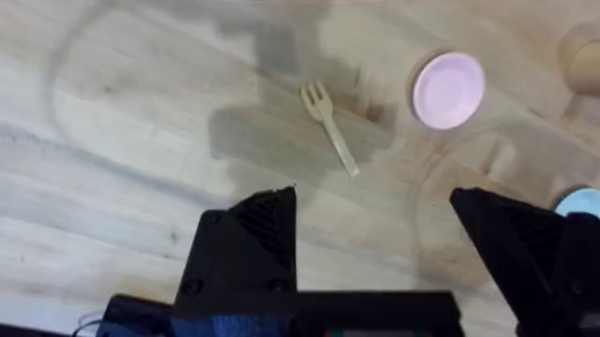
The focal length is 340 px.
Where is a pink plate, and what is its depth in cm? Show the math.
Position in the image: (449, 90)
Opposite edges: (431, 127), (462, 53)
Size in pixels = √((462 − 431)² + (127 − 53)²) = 80 px
Physical size ≈ 7.8 cm
Distance from the camera = focal length × physical size / size in pixels = 340 × 7.8 / 80 = 33.1 cm
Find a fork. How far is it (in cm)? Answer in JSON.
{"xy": [330, 126], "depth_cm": 35.3}
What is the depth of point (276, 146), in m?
0.35
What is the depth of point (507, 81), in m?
0.38
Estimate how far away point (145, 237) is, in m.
0.36
